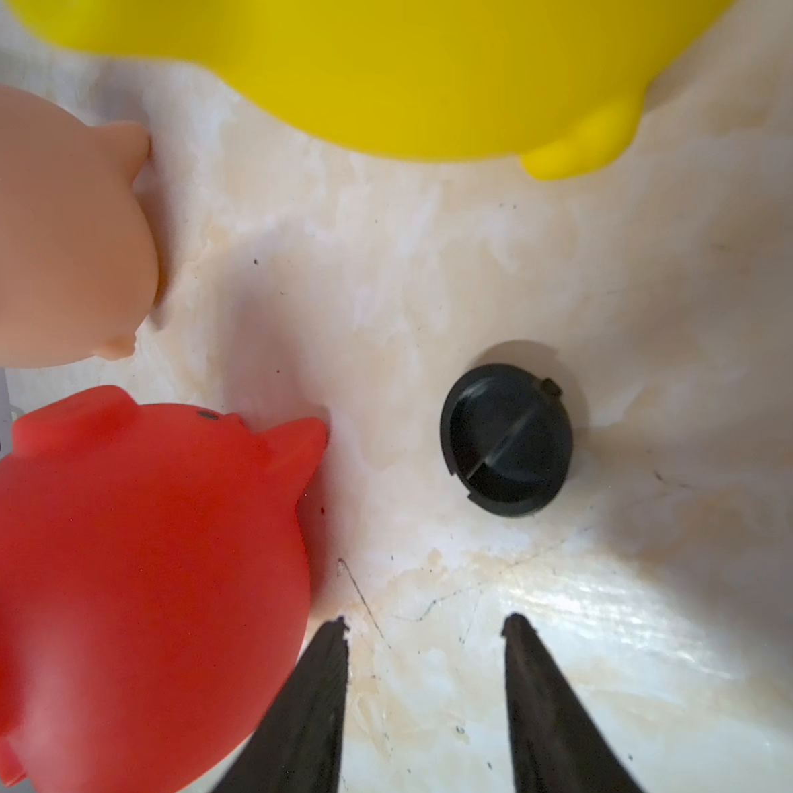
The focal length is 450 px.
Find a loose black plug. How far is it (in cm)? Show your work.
Pixel: (508, 441)
Opposite edges: (506, 364), (506, 516)
Apparent size = 516 - 364 = 152 px
Actual size: about 3.7 cm
Depth = focal length * actual size / apparent size = 450 * 3.7 / 152 = 11.0 cm
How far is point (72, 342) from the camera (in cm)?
20.5
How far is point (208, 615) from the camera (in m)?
0.124
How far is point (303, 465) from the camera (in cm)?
16.1
